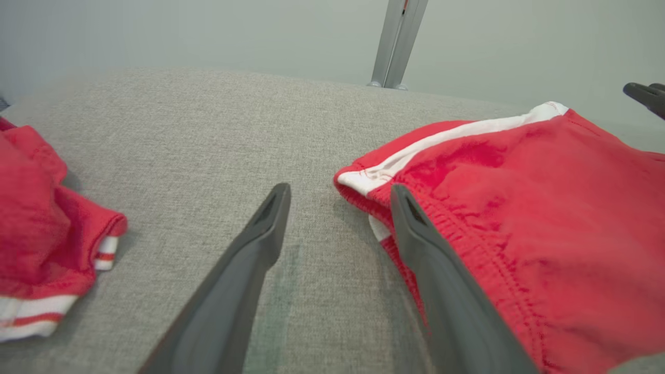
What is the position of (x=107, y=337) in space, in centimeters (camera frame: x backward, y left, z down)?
(-9.6, 9.1, 6.5)

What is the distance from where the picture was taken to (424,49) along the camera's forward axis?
0.542 metres

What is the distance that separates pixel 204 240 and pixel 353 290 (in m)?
0.079

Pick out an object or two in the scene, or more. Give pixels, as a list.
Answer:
- garment (519,208)

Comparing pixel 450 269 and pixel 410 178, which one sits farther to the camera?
pixel 410 178

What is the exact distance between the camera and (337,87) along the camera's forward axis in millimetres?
274

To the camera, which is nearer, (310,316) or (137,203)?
(310,316)

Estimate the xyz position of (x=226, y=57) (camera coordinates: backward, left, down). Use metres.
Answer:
(-0.558, 0.236, -0.270)

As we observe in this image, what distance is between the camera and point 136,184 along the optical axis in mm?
149

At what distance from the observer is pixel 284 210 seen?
0.092 metres

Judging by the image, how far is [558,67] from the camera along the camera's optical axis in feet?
1.825

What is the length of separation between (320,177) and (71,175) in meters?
0.155

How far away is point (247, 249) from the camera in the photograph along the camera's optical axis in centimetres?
7.2

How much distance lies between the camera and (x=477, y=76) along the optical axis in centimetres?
57.7

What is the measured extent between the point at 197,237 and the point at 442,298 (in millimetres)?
119

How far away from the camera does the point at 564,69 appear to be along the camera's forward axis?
557 mm

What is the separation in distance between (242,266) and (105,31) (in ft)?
2.392

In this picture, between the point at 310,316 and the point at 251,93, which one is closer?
the point at 310,316
